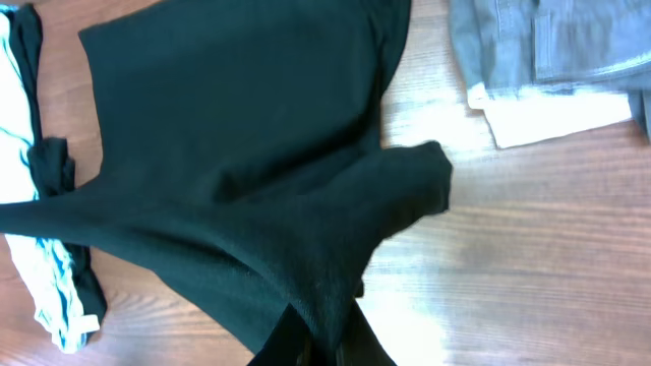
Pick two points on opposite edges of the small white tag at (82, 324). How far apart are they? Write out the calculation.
Physical size ≈ 5.0 cm
Edges: (69, 327), (98, 322)
Size in pixels = √((98 - 69)² + (327 - 322)²) = 29 px
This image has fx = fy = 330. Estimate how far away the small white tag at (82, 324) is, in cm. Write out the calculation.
Depth = focal length × physical size / size in pixels = 330 × 5.0 / 29 = 56.9 cm
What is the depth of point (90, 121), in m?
0.587
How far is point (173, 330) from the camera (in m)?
0.538
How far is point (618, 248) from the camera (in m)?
0.318
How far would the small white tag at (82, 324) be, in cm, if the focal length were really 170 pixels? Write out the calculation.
Depth = focal length × physical size / size in pixels = 170 × 5.0 / 29 = 29.3 cm
